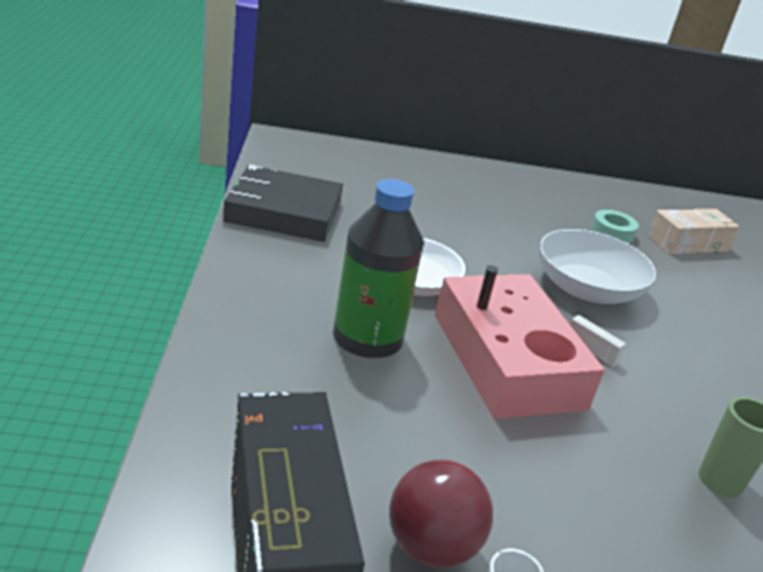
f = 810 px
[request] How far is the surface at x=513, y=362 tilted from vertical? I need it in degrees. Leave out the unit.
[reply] 90
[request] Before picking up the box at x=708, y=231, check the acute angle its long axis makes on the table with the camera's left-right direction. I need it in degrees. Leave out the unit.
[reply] 19
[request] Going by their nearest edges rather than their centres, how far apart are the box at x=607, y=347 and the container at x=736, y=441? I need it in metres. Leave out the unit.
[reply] 0.123
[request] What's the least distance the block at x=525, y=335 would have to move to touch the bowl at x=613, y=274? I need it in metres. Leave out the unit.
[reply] 0.049
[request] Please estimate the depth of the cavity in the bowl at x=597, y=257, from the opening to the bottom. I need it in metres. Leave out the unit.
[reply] 0.031
